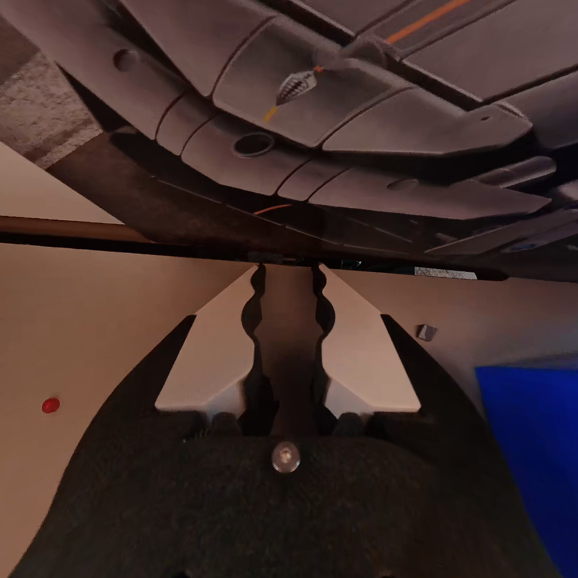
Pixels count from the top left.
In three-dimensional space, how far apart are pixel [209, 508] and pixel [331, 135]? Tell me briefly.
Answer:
approx 8.4 cm
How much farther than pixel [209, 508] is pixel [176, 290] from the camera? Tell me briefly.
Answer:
11.6 cm, approximately.
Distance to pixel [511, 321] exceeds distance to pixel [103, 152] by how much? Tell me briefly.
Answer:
Close to 6.6 cm.
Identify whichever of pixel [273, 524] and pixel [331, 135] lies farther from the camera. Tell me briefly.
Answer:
It would be pixel [331, 135].
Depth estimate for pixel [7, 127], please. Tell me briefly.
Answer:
It's about 7.4 cm away.
